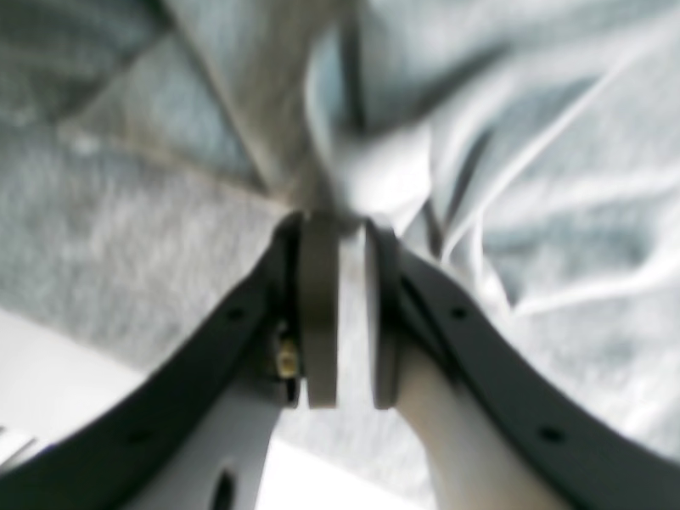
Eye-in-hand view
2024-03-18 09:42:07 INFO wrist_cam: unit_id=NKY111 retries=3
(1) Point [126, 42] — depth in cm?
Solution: 12.4 cm.
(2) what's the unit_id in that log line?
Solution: The unit_id is NKY111.
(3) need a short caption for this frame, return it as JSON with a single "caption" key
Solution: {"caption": "Dark gripper jaws over a rumpled grey cloth"}
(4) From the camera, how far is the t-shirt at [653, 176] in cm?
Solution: 11.2 cm.
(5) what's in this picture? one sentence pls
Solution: A blurry close-up of two dark gripper fingers over a creased greyish fabric, with a bright white area showing near the bottom.
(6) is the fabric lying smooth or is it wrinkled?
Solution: It's wrinkled, with clear folds toward the top and right.
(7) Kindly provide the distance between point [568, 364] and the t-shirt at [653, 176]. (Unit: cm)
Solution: 5.6 cm.
